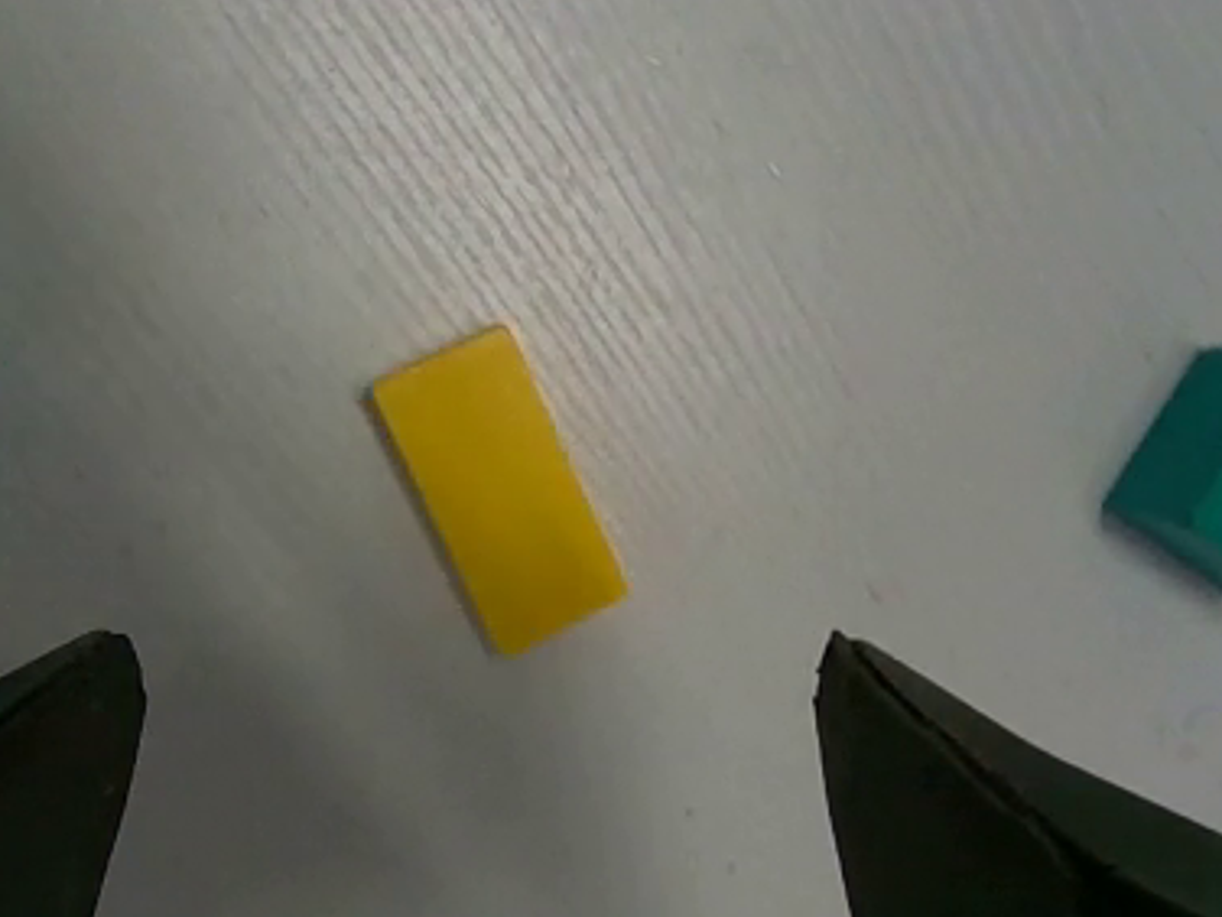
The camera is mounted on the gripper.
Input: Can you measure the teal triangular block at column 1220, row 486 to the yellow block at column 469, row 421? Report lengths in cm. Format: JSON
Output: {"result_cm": 12.8}
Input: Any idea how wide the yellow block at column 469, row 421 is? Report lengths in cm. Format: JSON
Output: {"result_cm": 2.4}
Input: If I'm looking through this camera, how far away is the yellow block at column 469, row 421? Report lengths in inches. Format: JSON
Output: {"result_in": 8.1}
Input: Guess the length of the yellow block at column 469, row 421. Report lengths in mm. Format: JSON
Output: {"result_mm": 49}
